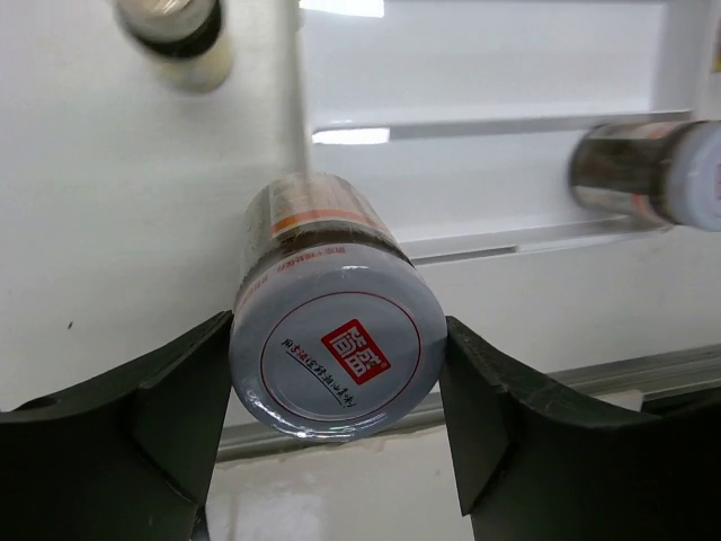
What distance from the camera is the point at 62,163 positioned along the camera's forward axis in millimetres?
246

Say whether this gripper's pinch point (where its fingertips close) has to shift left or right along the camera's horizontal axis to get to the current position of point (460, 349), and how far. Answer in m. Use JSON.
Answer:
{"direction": "right", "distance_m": 0.034}

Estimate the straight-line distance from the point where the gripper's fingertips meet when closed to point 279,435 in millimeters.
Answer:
226

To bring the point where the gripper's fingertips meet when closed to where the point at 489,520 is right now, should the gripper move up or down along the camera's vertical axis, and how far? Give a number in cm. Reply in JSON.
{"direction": "down", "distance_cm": 3.7}

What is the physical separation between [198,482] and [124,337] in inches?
7.83

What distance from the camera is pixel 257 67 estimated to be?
25.6cm

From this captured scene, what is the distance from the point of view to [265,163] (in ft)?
0.90

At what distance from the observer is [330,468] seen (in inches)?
13.93

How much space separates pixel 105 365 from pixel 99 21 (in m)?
0.20

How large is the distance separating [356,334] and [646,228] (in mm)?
302

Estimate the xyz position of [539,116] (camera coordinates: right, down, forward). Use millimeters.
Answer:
(131, -111, 308)

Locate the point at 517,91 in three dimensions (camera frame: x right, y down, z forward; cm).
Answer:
(11.3, -12.4, 29.9)

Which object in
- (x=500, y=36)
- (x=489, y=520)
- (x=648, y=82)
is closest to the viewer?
(x=489, y=520)

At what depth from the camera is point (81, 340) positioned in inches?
10.98

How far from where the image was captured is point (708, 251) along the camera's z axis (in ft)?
1.30

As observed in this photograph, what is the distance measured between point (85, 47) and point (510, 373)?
0.868 feet

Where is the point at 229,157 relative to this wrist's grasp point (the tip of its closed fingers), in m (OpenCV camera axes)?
(-0.069, -0.088, 0.118)

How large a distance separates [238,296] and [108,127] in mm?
183

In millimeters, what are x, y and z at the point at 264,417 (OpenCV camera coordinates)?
(-25, 40, 124)

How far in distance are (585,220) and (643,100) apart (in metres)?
0.10

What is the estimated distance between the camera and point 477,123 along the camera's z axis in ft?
0.98

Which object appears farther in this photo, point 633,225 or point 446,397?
point 633,225

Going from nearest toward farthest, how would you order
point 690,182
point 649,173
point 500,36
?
1. point 690,182
2. point 649,173
3. point 500,36

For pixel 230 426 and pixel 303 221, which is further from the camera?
pixel 230 426

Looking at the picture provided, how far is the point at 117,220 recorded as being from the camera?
262 mm

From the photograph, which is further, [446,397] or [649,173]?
[649,173]

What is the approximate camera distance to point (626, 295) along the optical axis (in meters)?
0.39
